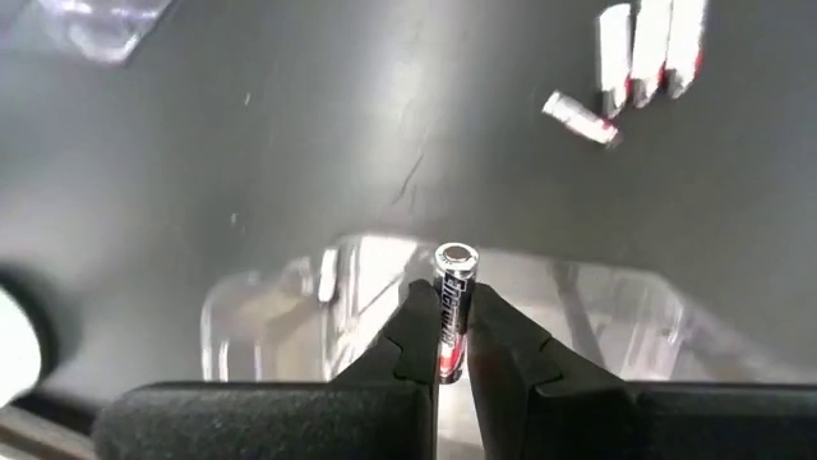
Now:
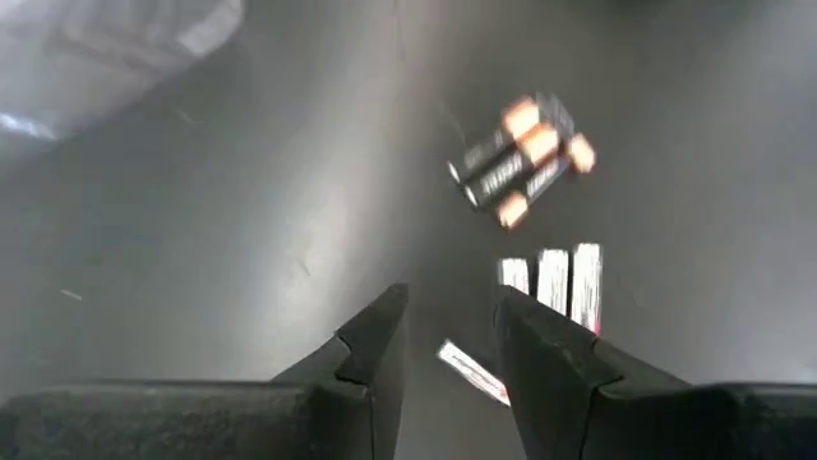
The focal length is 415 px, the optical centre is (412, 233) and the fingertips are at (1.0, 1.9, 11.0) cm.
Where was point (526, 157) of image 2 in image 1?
out of view
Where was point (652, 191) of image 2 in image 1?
out of view
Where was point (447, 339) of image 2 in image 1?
[555, 90]
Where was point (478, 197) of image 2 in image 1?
out of view
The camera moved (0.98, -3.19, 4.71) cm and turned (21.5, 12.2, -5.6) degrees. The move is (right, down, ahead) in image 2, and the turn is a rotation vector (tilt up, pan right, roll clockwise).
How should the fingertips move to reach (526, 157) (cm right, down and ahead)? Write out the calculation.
Same point in image 1: out of view, so can't triangulate
Estimated depth: about 19.1 cm
Right of the camera = (x - centre x) * depth / focal length = (526 - 412) * 19.1 / 415 = 5.2 cm
Down from the camera = (y - centre y) * depth / focal length = (157 - 233) * 19.1 / 415 = -3.5 cm
From the fingertips = (right, down, depth) - fingertips = (5.2, -3.5, 19.1) - (1.0, 1.9, 11.0) = (4.2, -5.4, 8.1) cm
If I closed now, would that point be between the fingertips? no
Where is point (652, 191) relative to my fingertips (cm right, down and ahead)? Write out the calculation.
Same point in image 1: out of view, so can't triangulate
Estimated depth: about 20.1 cm
Right of the camera: about 11.8 cm
Down from the camera: about -2.1 cm
From the fingertips = (right, down, depth) - fingertips = (11.8, -2.1, 20.1) - (1.0, 1.9, 11.0) = (10.8, -4.0, 9.1) cm
If I closed now, would that point be between the fingertips? no
